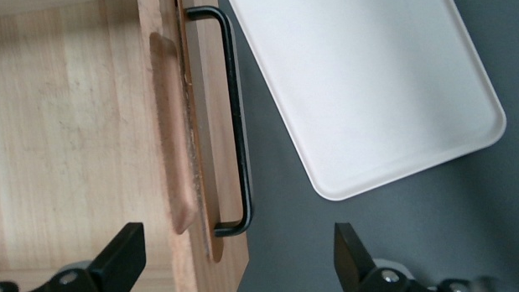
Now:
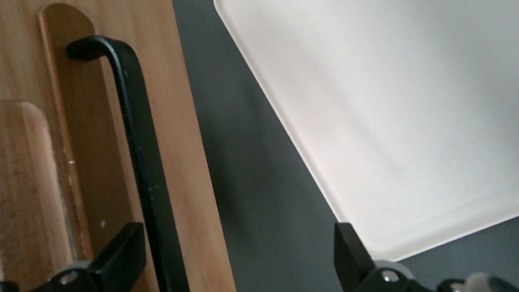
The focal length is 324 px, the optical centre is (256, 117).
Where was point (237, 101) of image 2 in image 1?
hidden
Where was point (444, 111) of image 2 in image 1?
[389, 93]
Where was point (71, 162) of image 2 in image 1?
[189, 84]
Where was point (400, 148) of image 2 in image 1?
[356, 117]
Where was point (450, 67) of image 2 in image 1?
[397, 62]
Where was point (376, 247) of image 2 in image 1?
[330, 189]
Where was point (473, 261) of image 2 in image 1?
[394, 200]
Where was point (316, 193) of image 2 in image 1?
[290, 147]
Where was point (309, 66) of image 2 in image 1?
[296, 48]
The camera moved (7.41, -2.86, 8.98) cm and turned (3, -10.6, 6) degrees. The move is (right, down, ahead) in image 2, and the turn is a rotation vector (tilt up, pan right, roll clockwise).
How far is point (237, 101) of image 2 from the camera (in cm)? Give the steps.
In image 1: hidden, so can't triangulate
Depth ~ 40.6 cm
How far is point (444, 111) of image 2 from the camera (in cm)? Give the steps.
In image 1: (389, 93)
Lens distortion: small
Without the rotation = (389, 93) rotated by (-3, 10.6, -6) degrees = (462, 90)
Disparity in y = 90 - 111 = -21 px
Pixels from centre = 90 - 117 = -27 px
Depth = (focal length * move down - pixels from centre * move ahead) / disparity = (324 * (-2.86) - (-27) * 8.98) / (-21) = (-926.64 - (-242.46)) / (-21) = -684.18 / (-21) = 32.6 cm
